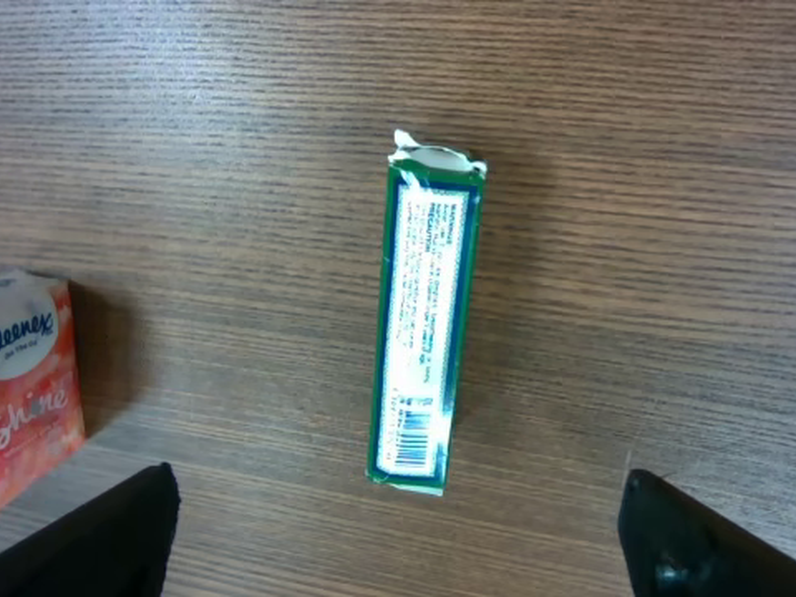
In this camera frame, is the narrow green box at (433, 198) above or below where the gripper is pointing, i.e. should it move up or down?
up
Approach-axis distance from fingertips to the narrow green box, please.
5.0 centimetres
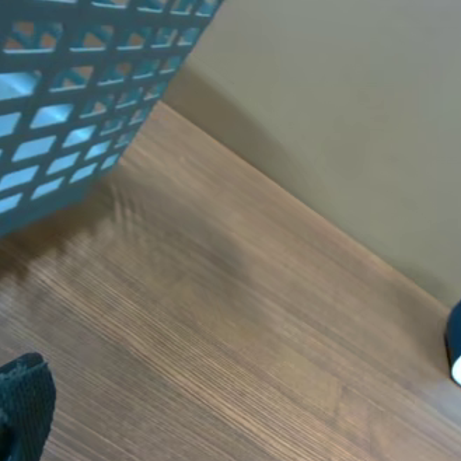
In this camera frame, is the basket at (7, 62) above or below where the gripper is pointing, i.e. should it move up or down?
up
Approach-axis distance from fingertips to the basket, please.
10.6 centimetres
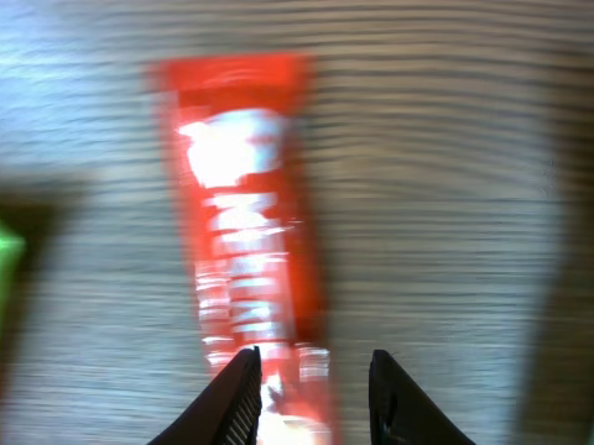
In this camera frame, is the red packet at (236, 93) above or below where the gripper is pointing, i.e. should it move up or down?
up
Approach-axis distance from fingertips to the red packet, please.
2.9 centimetres
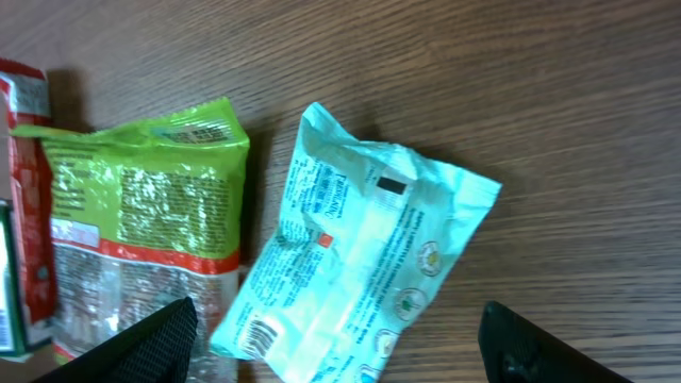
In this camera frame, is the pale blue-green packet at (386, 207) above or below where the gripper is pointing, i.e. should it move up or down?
up
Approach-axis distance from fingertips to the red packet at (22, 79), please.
13.7 centimetres
